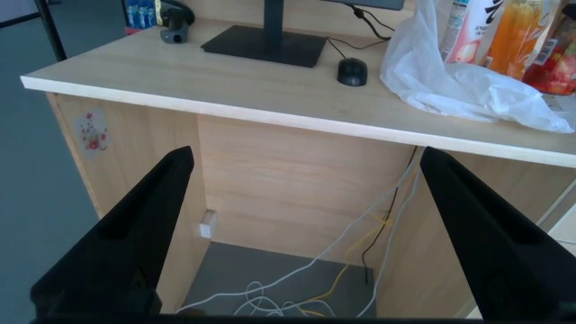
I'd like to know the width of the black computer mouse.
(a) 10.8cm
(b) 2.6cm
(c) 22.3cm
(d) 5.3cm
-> d
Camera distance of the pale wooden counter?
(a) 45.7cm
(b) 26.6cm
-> a
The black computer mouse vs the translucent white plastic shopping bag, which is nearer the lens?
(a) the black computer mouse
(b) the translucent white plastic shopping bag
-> b
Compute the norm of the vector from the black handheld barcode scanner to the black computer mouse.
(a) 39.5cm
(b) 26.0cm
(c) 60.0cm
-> a
